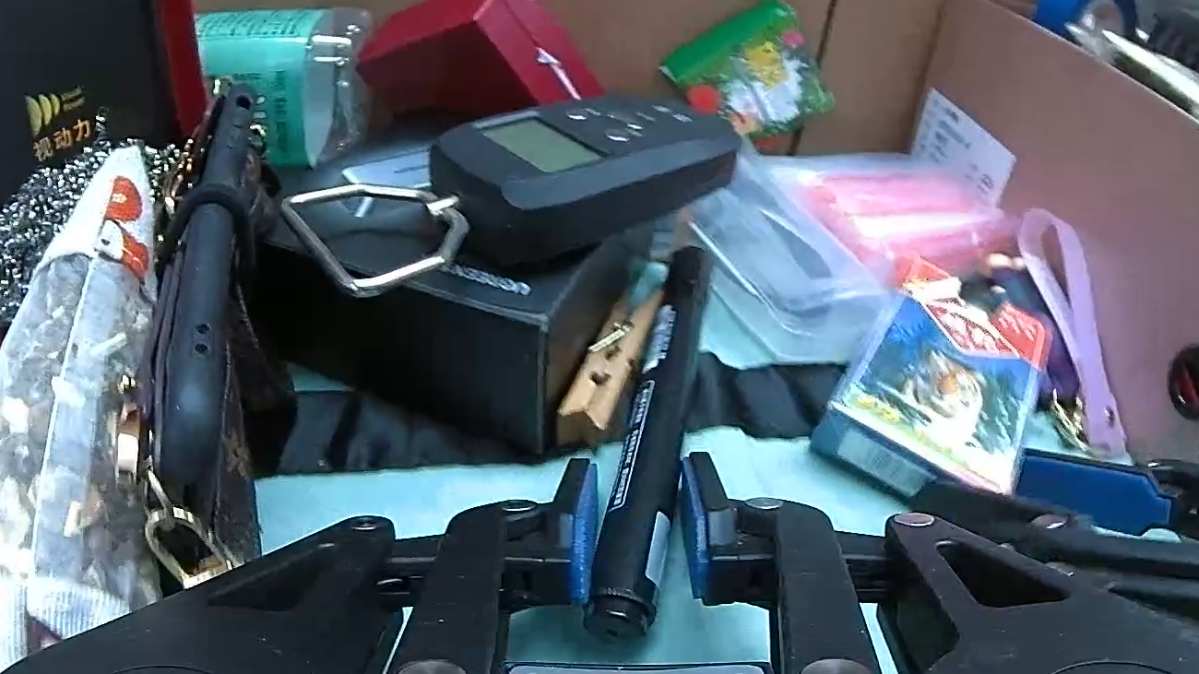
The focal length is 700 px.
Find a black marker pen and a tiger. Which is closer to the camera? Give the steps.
Black marker pen: at (653, 435), depth ≈ 14.8 cm
Tiger: at (939, 389), depth ≈ 19.2 cm
Compare the depths: 14.8 < 19.2
Closer: black marker pen
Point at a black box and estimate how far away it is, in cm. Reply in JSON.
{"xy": [459, 325], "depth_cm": 15.8}
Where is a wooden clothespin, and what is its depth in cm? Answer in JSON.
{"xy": [607, 366], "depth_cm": 18.5}
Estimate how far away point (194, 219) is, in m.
0.122
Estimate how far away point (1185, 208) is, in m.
0.180
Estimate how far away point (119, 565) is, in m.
0.087
